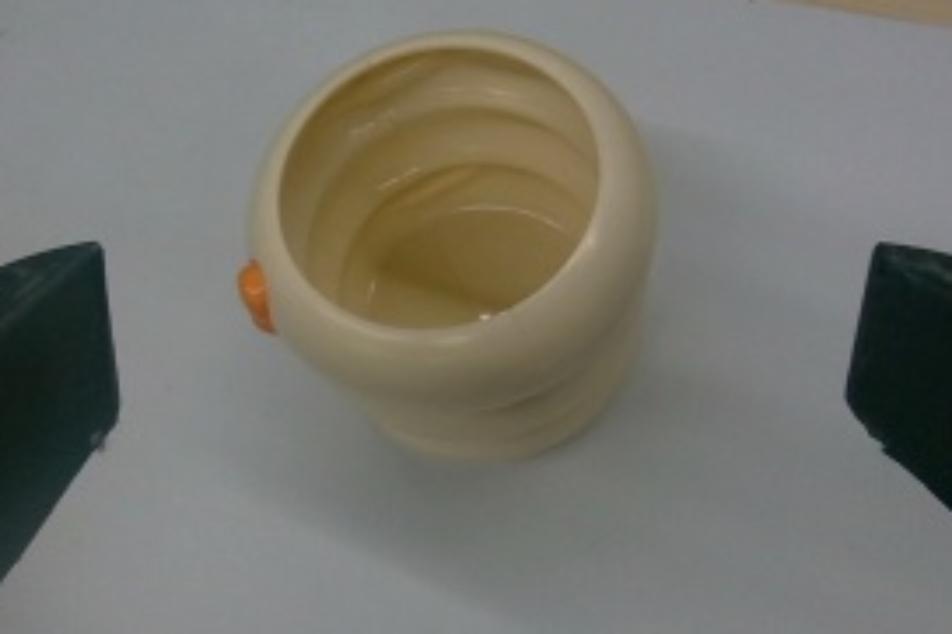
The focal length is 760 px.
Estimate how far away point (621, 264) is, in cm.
16.6
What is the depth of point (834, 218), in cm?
25.2
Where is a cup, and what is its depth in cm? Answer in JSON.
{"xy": [453, 211], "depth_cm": 26.3}
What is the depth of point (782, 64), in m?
0.28
